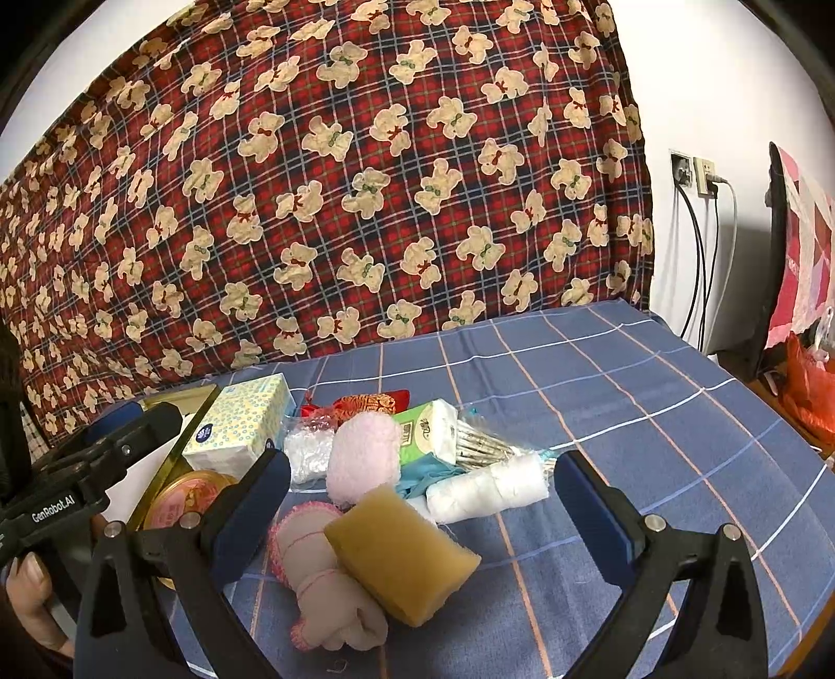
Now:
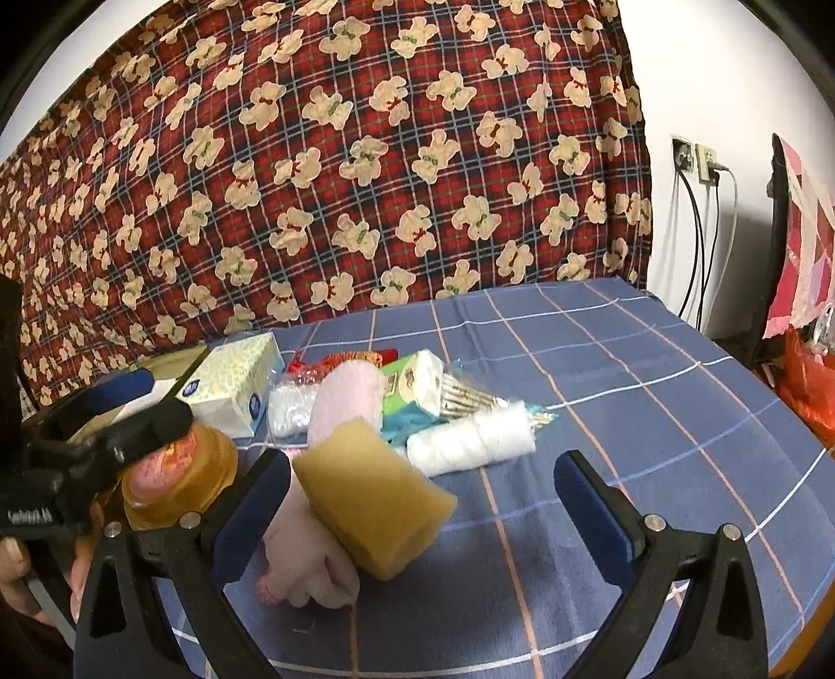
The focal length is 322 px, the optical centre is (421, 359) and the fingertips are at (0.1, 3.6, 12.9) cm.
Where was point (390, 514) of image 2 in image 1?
[417, 572]
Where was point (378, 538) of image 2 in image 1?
[406, 593]
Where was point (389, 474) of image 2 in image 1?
[419, 539]
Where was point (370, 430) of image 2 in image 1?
[393, 493]
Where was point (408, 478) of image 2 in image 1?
[437, 542]
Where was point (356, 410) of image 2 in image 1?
[375, 463]
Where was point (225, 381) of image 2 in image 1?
[239, 427]
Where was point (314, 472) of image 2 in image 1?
[344, 536]
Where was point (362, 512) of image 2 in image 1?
[390, 569]
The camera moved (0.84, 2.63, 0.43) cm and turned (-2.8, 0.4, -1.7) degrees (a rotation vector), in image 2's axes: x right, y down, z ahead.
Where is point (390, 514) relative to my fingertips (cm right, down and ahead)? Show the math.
Same point in image 1: (417, 572)
Lens distortion: too large to triangulate
Depth by eye: about 11.7 cm
Right of the camera: about -1.2 cm
Down from the camera: about 6.2 cm
From the fingertips = (right, down, depth) - fingertips = (-1.2, 6.2, 11.7) - (0.1, 3.6, 12.9) = (-1.3, 2.6, -1.2) cm
Would closing now pinch that exact spot? no
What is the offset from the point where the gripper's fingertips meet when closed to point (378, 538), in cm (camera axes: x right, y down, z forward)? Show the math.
Same point in image 1: (406, 593)
Lens distortion: too large to triangulate
Depth by eye: about 11.4 cm
Right of the camera: about -1.7 cm
Down from the camera: about 7.2 cm
From the fingertips = (right, down, depth) - fingertips = (-1.7, 7.2, 11.4) - (0.1, 3.6, 12.9) = (-1.8, 3.6, -1.5) cm
Would closing now pinch that exact spot? no
